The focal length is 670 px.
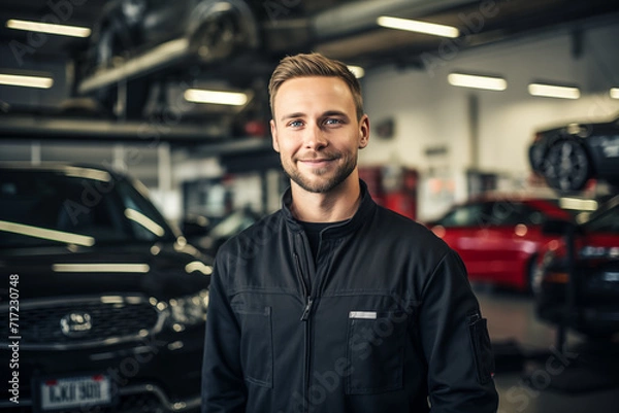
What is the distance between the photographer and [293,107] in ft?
5.14

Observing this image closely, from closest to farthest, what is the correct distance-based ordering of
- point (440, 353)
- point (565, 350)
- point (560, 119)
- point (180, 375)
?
point (440, 353) → point (180, 375) → point (565, 350) → point (560, 119)

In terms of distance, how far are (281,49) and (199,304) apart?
15.5ft

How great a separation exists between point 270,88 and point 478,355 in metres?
0.82

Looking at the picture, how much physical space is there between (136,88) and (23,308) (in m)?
7.49

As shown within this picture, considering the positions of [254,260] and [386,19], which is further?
[386,19]

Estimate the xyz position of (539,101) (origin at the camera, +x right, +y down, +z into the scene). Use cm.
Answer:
(508, -233, 1474)

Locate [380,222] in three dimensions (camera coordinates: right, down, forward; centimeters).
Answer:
(17, 4, 162)

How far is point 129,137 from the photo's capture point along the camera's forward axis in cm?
923

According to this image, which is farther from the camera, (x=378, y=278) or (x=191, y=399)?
(x=191, y=399)

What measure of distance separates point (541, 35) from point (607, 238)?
10.7m

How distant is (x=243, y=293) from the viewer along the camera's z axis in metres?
1.64

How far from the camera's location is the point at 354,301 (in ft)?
4.98

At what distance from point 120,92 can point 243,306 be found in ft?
28.6

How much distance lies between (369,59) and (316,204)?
889 centimetres

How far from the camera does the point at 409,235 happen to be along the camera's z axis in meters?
1.57

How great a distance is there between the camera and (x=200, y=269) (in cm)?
314

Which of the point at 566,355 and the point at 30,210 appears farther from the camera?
the point at 566,355

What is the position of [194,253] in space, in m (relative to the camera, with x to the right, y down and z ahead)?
(-0.58, 0.24, 3.39)

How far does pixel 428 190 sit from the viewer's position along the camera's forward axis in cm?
1705

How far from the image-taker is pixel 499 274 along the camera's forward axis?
886 centimetres

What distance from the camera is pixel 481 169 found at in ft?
53.2

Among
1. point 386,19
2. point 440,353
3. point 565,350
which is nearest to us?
point 440,353
